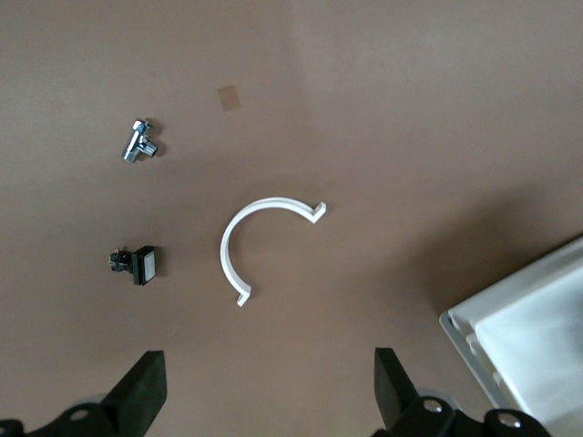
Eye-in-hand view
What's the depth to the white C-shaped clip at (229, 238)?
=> 20.4 inches
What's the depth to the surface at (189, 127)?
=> 18.5 inches
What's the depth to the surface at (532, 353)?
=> 18.2 inches
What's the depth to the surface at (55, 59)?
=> 17.4 inches
